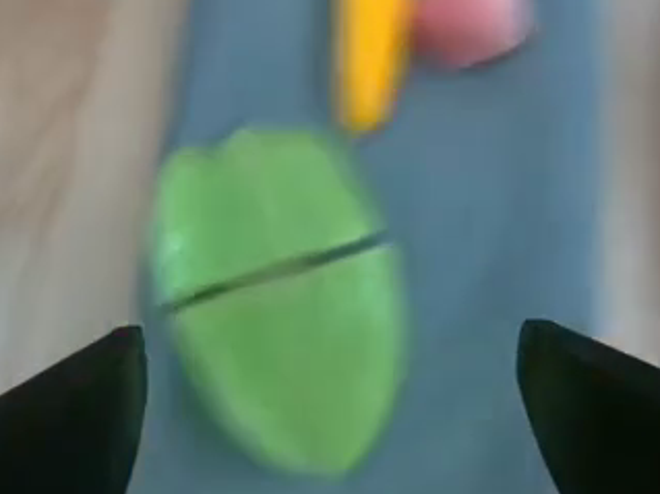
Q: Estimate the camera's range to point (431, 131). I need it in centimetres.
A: 18.5 cm
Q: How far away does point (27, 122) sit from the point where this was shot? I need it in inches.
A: 6.6 in
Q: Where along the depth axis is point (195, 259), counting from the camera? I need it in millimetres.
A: 136 mm
